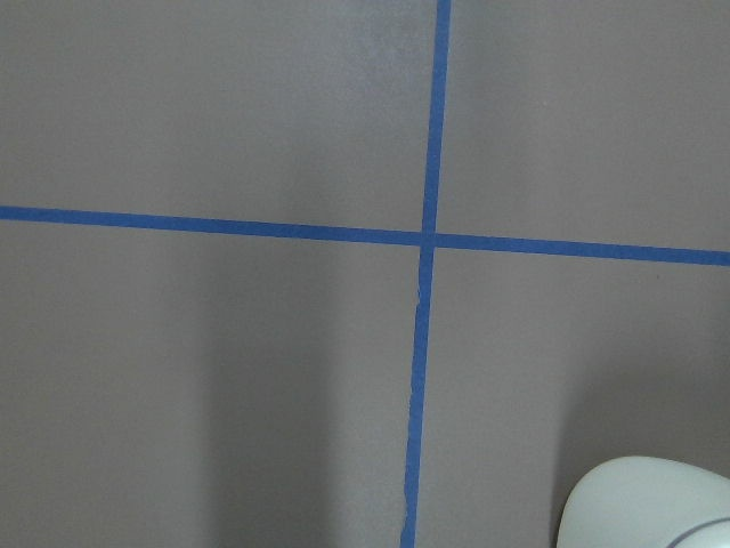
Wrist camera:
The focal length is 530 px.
At what distance from the camera does the surface at (115, 530) appear? Use mm.
379 mm from the camera.
Tell which is farther away: the surface at (155, 195) or the surface at (708, 476).
I think the surface at (155, 195).
Estimate the camera's range to the surface at (668, 345). Use mm.
It's 372 mm away.
depth of the surface at (656, 293)
Use mm.
Close to 374 mm.
So how far away from us is the surface at (566, 215) in this picture? Use mm.
About 377 mm.
Tell me the distance from the viewpoint to the surface at (22, 31). Use mm.
I'd say 394 mm.
Based on this photo, what's the distance between the surface at (115, 530) and the surface at (22, 31)? Use mm.
Estimated: 376 mm.
